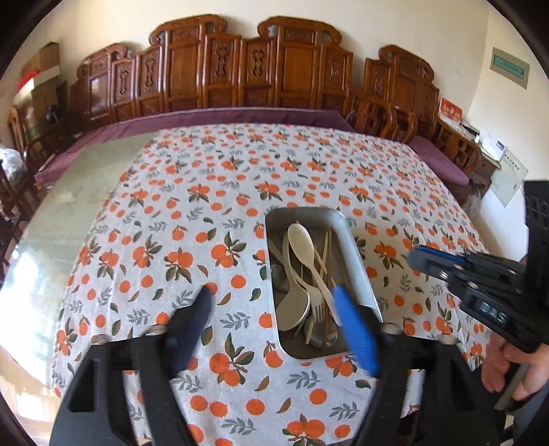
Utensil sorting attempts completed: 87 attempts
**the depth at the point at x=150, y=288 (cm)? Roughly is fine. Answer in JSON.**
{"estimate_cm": 26}

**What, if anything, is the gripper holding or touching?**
The gripper does not appear to be holding or touching anything.

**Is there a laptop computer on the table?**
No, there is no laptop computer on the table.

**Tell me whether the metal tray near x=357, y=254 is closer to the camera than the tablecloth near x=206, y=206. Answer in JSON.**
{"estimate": true}

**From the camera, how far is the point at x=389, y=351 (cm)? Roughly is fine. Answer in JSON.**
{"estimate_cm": 7}

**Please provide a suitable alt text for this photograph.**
A grey container of spoons and other utensils rests on a patterned tablecloth, with carved wooden seating behind and black gripper fingers in the foreground.

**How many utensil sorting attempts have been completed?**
87 attempts

